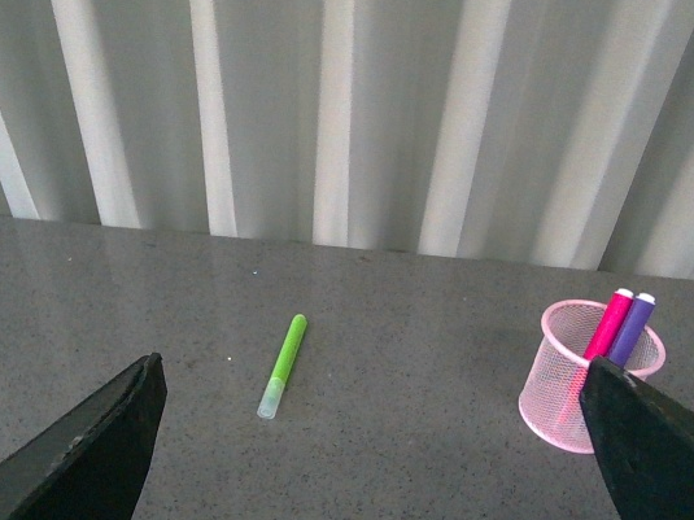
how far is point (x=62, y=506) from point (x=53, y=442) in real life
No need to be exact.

1 centimeter

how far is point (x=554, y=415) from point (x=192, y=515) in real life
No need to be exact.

29 centimeters

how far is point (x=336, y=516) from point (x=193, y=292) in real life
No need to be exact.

32 centimeters

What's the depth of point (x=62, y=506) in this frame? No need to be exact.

6 centimeters

